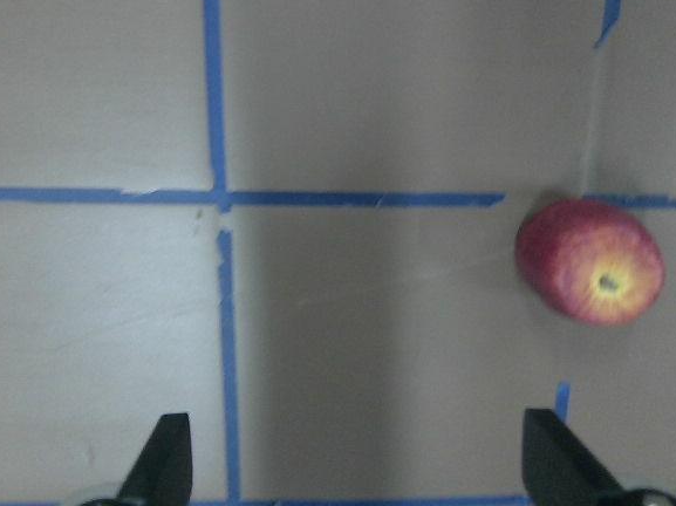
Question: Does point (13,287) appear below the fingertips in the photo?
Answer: No.

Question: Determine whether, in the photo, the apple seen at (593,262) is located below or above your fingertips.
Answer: Above.

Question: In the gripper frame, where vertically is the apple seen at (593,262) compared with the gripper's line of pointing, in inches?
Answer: up by 0.8

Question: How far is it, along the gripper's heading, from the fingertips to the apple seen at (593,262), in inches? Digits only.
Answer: 5.8

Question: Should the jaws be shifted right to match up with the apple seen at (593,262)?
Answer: Yes.

